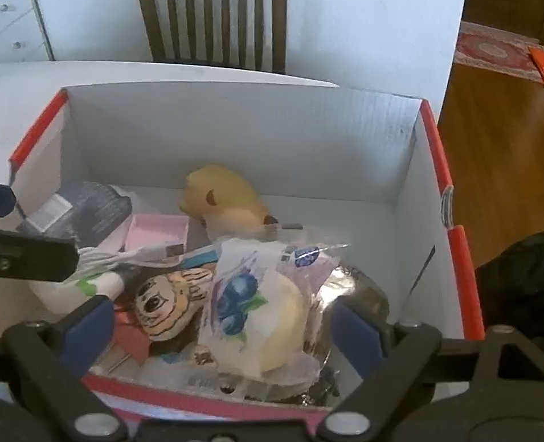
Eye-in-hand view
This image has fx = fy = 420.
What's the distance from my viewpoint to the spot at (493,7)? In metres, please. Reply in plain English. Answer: The distance from the camera to the spot at (493,7) is 2.230 metres.
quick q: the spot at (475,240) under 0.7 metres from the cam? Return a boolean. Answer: false
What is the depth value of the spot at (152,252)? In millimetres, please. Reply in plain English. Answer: Seen from the camera, the spot at (152,252) lies at a depth of 270 millimetres.
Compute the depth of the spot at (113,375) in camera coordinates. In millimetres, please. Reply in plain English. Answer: Relative to the camera, the spot at (113,375) sits at a depth of 257 millimetres.
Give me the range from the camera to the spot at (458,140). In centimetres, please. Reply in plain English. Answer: Looking through the camera, the spot at (458,140) is about 163.4 centimetres away.
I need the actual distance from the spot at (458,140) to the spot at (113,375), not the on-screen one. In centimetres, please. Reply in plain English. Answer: distance from the spot at (458,140) to the spot at (113,375) is roughly 169.6 centimetres
